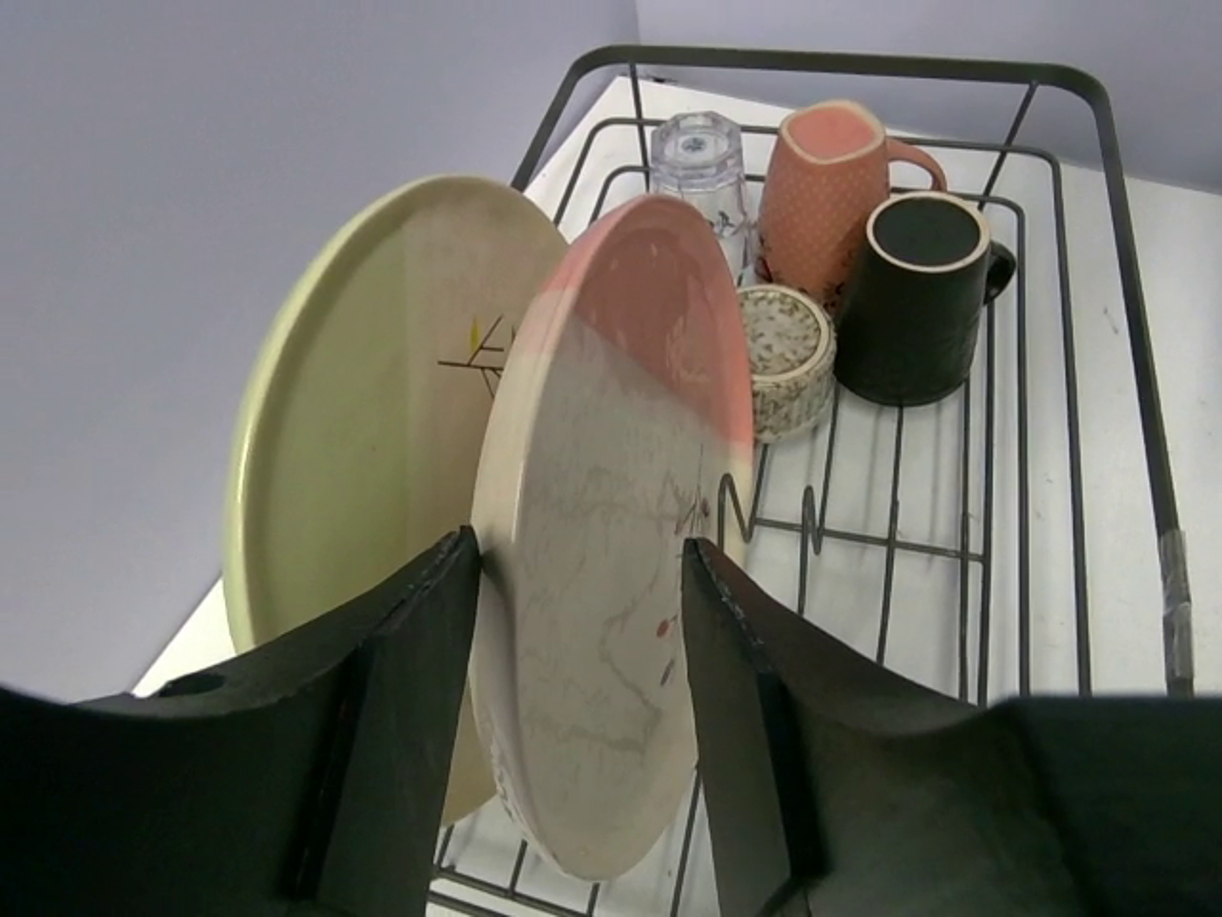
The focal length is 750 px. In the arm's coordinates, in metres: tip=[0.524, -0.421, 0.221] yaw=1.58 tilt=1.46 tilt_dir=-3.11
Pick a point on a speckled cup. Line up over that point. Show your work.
Speckled cup: pixel (791, 339)
Spot straight below the gripper: (628, 688)
Gap right in the picture: about 0.070 m
Gap up in the picture: about 0.169 m
Picture right, in the arm's axes = (cos(yaw), sin(yaw)) = (cos(1.58), sin(1.58)) = (-0.009, 1.000)
Picture up, in the arm's axes = (-sin(yaw), cos(yaw)) = (-1.000, -0.009)
Move = gap right * picture right + gap up * picture up = 0.070 * (-0.009, 1.000) + 0.169 * (-1.000, -0.009) = (-0.170, 0.068) m
Target = tip + move = (0.524, -0.421) + (-0.170, 0.068) = (0.354, -0.353) m
Distance to move = sqrt((-0.170)^2 + 0.068^2) = 0.183 m
Lined up already (within 0.02 m)? 0.183 >= 0.02, so no
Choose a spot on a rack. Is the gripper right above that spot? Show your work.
Rack: pixel (1003, 549)
Spot straight below the gripper: (628, 688)
Gap right in the picture: about 0.162 m
Gap up in the picture: about 0.091 m
Picture right, in the arm's axes = (cos(yaw), sin(yaw)) = (cos(1.58), sin(1.58)) = (-0.009, 1.000)
Picture up, in the arm's axes = (-sin(yaw), cos(yaw)) = (-1.000, -0.009)
Move = gap right * picture right + gap up * picture up = 0.162 * (-0.009, 1.000) + 0.091 * (-1.000, -0.009) = (-0.092, 0.161) m
Target = tip + move = (0.524, -0.421) + (-0.092, 0.161) = (0.432, -0.260) m
Distance to move = sqrt((-0.092)^2 + 0.161^2) = 0.185 m
Lined up (within 0.02 m)? 0.185 >= 0.02, so no
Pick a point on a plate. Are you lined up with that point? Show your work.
Plate: pixel (621, 411)
Spot straight below the gripper: (628, 688)
Gap right in the picture: about 0.004 m
Gap up in the picture: about 0.063 m
Picture right, in the arm's axes = (cos(yaw), sin(yaw)) = (cos(1.58), sin(1.58)) = (-0.009, 1.000)
Picture up, in the arm's axes = (-sin(yaw), cos(yaw)) = (-1.000, -0.009)
Move = gap right * picture right + gap up * picture up = 0.004 * (-0.009, 1.000) + 0.063 * (-1.000, -0.009) = (-0.063, 0.003) m
Target = tip + move = (0.524, -0.421) + (-0.063, 0.003) = (0.461, -0.418) m
Distance to move = sqrt((-0.063)^2 + 0.003^2) = 0.063 m
Lined up (within 0.02 m)? 0.063 >= 0.02, so no
